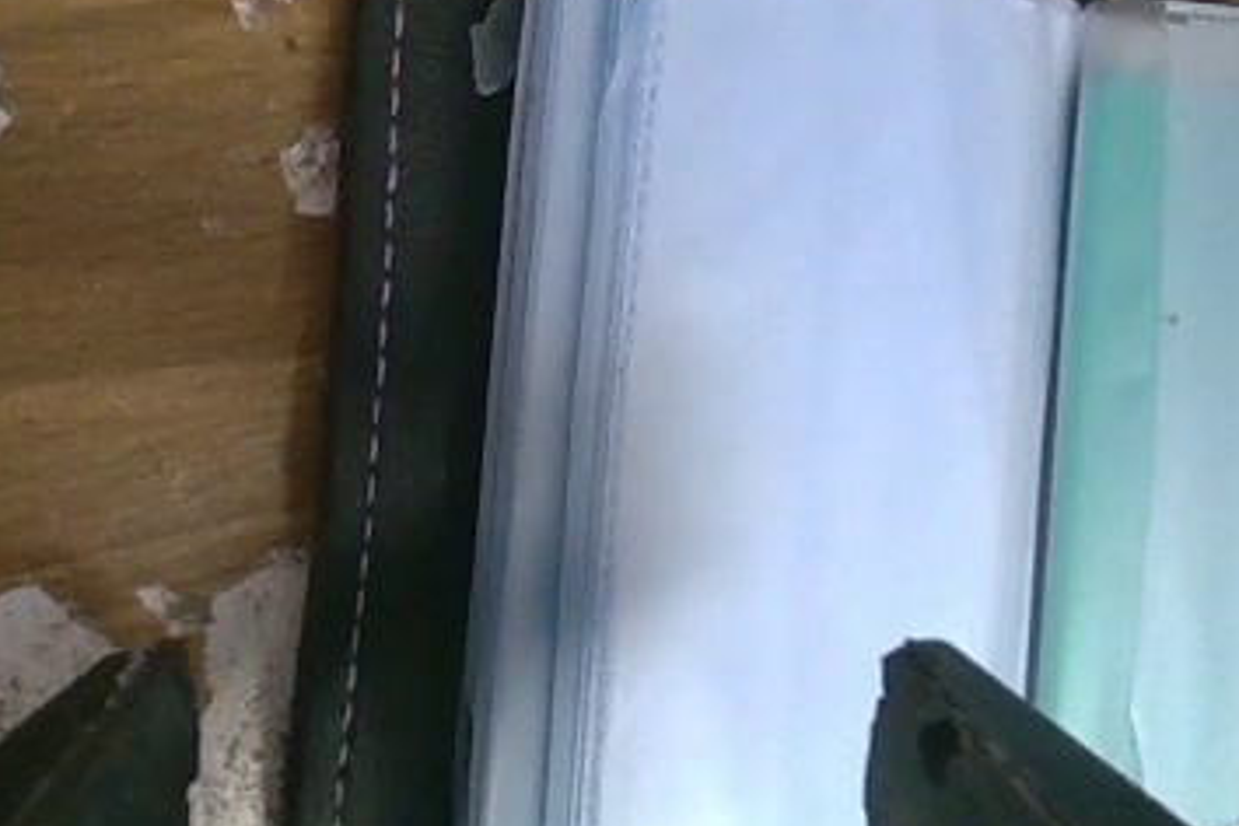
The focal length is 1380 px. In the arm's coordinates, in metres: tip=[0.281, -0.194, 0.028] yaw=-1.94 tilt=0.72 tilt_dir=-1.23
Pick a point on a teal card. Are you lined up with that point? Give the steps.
Teal card: pixel (1226, 442)
Going straight down, the gripper lands at: (453, 693)
Offset right in the image ≈ 0.098 m
Offset up in the image ≈ 0.010 m
Image right, in the arm's axes = (cos(yaw), sin(yaw)) = (cos(-1.94), sin(-1.94)) = (-0.361, -0.933)
Image up, in the arm's axes = (-sin(yaw), cos(yaw)) = (0.933, -0.361)
Move = offset right × image right + offset up × image up = 0.098 × (-0.361, -0.933) + 0.010 × (0.933, -0.361) = (-0.026, -0.095) m
New position = tip + move = (0.281, -0.194) + (-0.026, -0.095) = (0.255, -0.289) m
Length of the move = √((-0.026)² + (-0.095)²) = 0.098 m
Lined up (within 0.02 m)? 0.098 ≥ 0.02, so no
